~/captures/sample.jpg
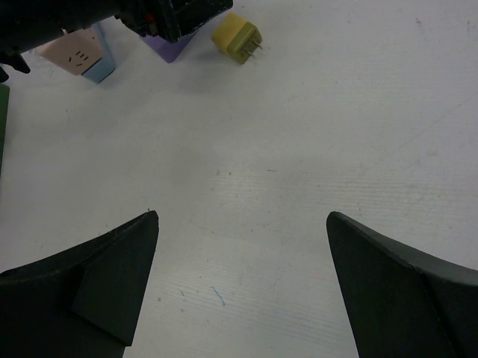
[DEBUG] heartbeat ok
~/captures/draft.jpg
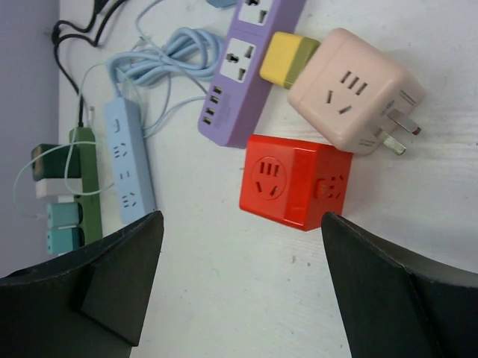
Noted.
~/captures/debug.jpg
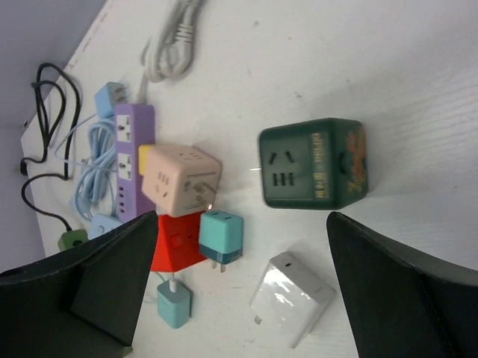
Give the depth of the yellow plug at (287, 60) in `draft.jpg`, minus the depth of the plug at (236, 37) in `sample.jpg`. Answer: -9.4cm
